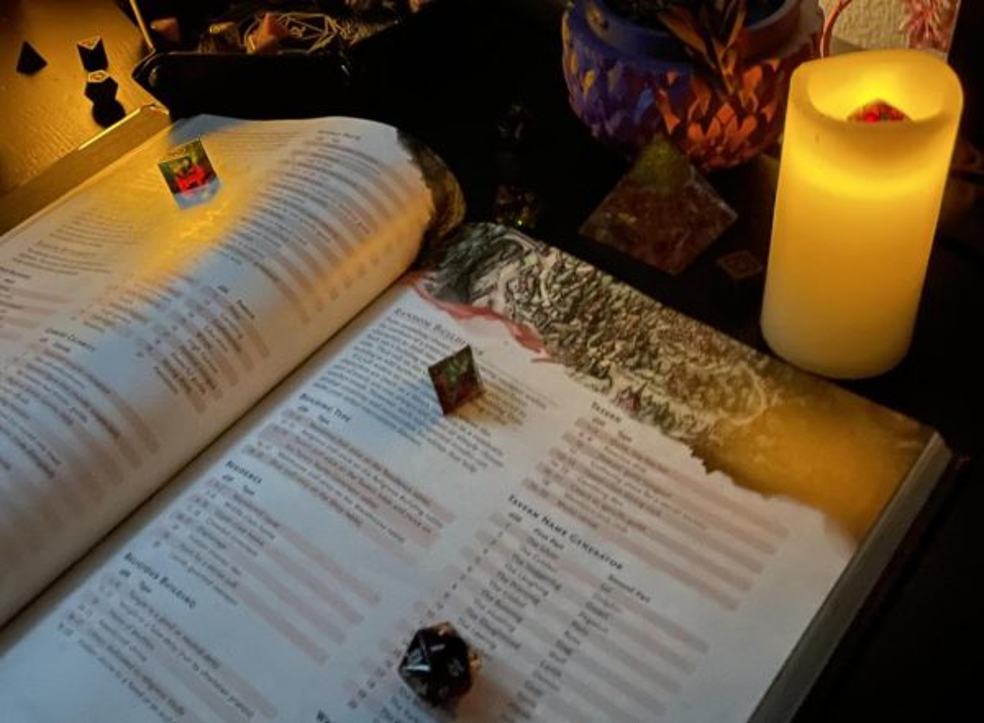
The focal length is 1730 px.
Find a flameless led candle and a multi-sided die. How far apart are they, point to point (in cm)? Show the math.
Flameless led candle: pixel (856, 209), depth ≈ 58.3 cm
Multi-sided die: pixel (438, 664), depth ≈ 54.4 cm
Gap in the image plane ≈ 20.3 cm
Depth gap = 58.3 - 54.4 = 3.9 cm
Total distance = sqrt(gap in the image plane^2 + depth gap^2) = sqrt(20.3^2 + 3.9^2) = 20.7 cm
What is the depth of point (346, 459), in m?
0.62
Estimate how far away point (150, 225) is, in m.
0.69
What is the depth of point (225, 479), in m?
0.62
